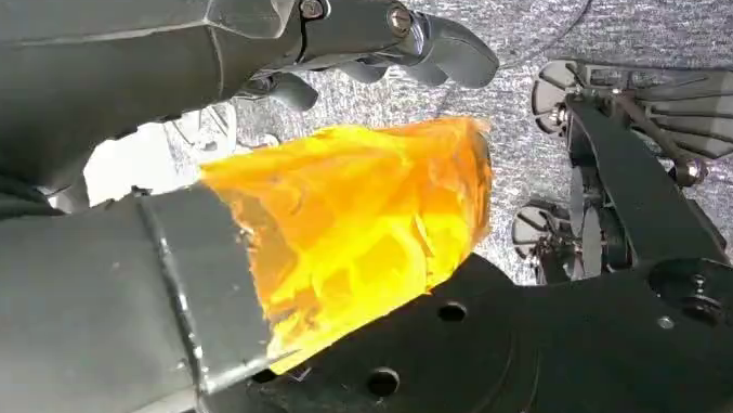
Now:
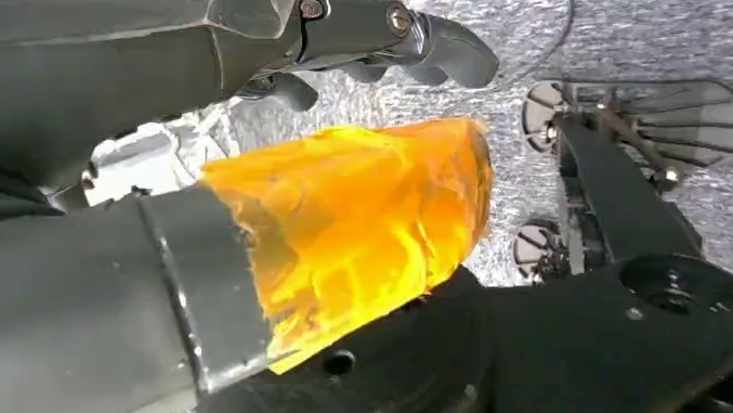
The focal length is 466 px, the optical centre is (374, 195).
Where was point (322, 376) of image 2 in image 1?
[365, 398]
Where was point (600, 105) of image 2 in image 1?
[614, 90]
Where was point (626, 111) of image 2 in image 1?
[641, 97]
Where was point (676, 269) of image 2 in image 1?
[702, 274]
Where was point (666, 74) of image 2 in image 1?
[685, 61]
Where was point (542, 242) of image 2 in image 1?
[542, 224]
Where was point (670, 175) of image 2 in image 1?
[692, 170]
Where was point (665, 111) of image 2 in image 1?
[681, 99]
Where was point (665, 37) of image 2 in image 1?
[688, 22]
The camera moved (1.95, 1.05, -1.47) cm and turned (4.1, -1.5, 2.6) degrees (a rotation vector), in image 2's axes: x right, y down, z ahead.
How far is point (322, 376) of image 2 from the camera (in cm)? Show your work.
Match in image 1: (365, 398)
Lens distortion: small
Corrected for the turn = (365, 398) rotated by (-4.1, 1.5, -2.6) degrees = (387, 439)
Parallax in x = 387 - 322 = 65 px
Pixels from centre = 387 - 374 = 13 px
Depth = (focal length * move right - pixels from centre * move ahead) / parallax = (466 * 1.95 - 13 * (-1.47)) / 65 = (908.7 - (-19.11)) / 65 = 927.81 / 65 = 14.3 cm
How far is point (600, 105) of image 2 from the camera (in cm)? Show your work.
Match in image 1: (614, 90)
Lens distortion: small
Corrected for the turn = (614, 90) rotated by (-4.1, 1.5, -2.6) degrees = (622, 112)
Parallax in x = 622 - 600 = 22 px
Pixels from centre = 622 - 374 = 248 px
Depth = (focal length * move right - pixels from centre * move ahead) / parallax = (466 * 1.95 - 248 * (-1.47)) / 22 = (908.7 - (-364.56)) / 22 = 1273.26 / 22 = 57.9 cm
